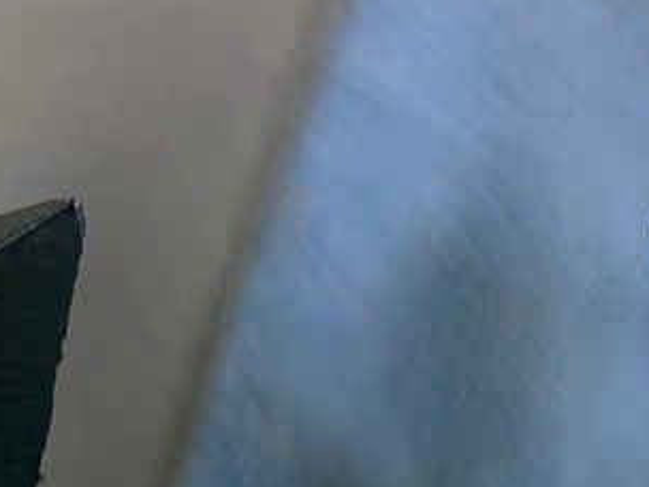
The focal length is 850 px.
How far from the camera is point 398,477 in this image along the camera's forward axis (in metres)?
0.151

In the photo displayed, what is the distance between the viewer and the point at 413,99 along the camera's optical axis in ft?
0.550

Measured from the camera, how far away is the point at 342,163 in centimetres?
16.6

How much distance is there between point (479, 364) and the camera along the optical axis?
0.154 metres

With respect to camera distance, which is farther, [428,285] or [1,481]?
[428,285]

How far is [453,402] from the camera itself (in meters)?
0.152

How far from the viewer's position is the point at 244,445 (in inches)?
6.09

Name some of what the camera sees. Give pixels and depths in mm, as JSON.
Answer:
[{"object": "towel", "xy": [573, 283], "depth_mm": 155}]

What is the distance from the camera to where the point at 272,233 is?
0.164 metres

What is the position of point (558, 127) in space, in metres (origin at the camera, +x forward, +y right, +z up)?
(0.163, 0.045, 0.023)

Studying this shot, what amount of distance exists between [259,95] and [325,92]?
0.046 feet

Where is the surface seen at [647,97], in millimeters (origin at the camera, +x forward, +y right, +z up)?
(163, 63, 28)

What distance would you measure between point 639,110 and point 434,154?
40 mm

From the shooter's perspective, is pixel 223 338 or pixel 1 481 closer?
pixel 1 481

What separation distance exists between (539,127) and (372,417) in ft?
0.209

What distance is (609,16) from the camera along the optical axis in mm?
168

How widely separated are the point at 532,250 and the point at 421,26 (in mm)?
51
